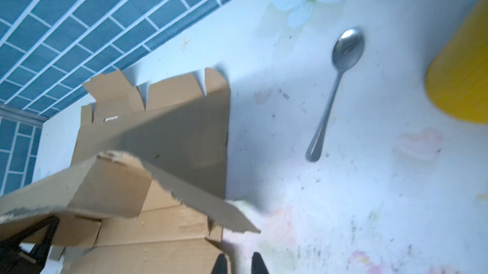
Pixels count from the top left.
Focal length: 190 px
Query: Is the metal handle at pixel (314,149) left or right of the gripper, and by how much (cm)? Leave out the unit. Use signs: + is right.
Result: +10.4
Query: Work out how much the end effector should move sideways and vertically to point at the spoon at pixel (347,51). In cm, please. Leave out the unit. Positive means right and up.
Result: (+14.7, +9.3)
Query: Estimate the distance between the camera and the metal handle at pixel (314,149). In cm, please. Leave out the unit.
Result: 24.0
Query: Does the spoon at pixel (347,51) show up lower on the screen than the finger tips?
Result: no
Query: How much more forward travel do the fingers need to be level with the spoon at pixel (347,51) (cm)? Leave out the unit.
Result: 20.8
